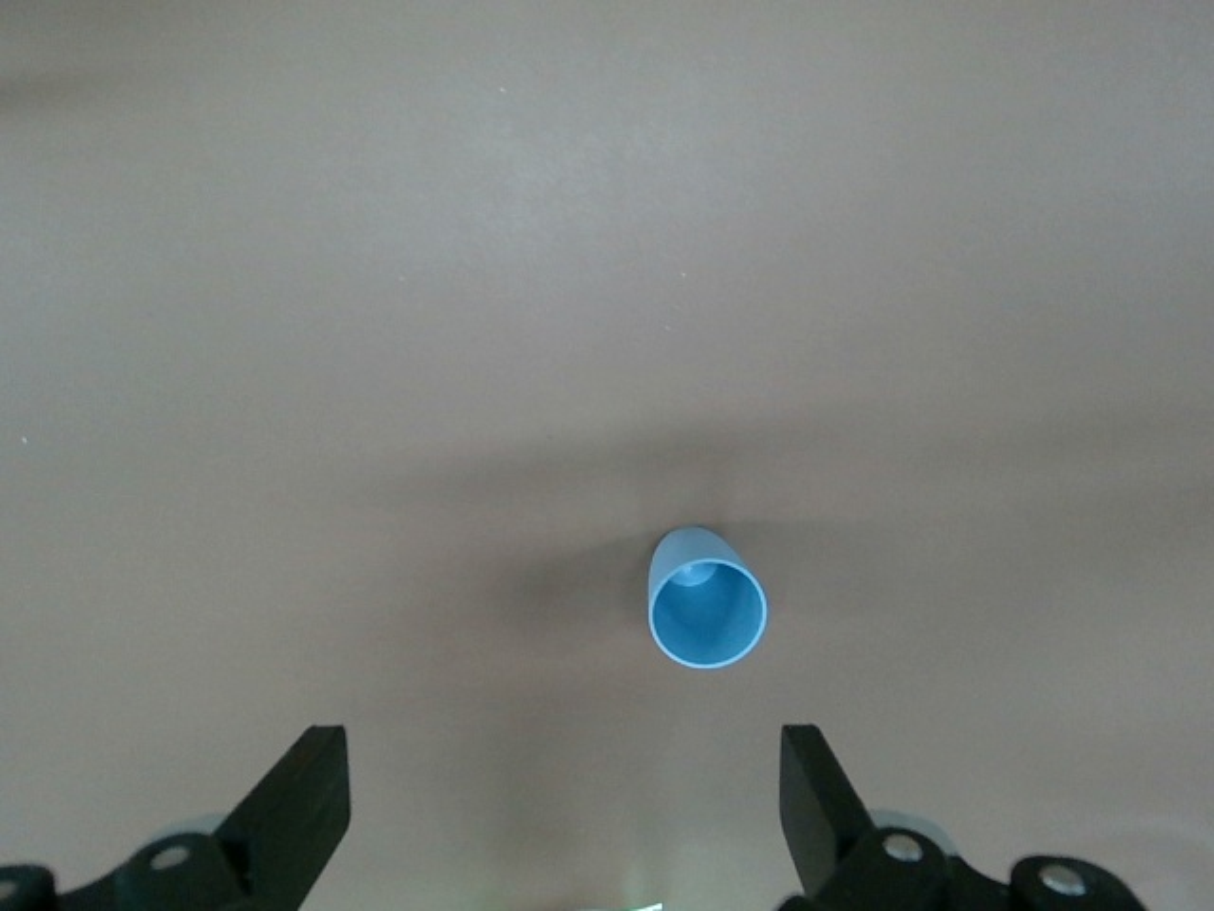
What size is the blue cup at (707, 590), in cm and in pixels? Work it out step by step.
Physical span ≈ 10.2 cm
Edge pixels: (707, 530), (707, 669)
Span in pixels = 669 - 530 = 139 px
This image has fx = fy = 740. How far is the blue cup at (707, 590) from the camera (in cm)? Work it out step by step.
Depth = focal length · physical span / span in pixels = 740 · 10.2 / 139 = 54.3 cm
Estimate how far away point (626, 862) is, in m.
0.650
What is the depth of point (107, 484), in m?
0.557
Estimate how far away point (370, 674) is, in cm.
60.0
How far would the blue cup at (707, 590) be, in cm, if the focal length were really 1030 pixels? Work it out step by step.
Depth = focal length · physical span / span in pixels = 1030 · 10.2 / 139 = 75.6 cm
